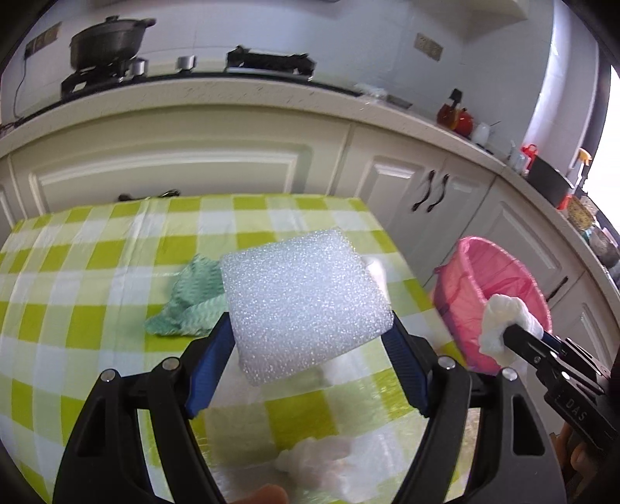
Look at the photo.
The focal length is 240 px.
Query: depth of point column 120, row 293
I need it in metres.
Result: Close to 0.214 metres.
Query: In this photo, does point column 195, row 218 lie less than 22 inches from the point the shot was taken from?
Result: yes
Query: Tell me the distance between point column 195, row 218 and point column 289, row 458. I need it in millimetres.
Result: The distance is about 333 millimetres.
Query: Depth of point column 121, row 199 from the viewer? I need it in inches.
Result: Close to 13.3 inches.
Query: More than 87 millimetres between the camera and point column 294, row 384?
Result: yes
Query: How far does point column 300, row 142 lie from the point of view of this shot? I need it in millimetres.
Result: Maybe 391 millimetres.
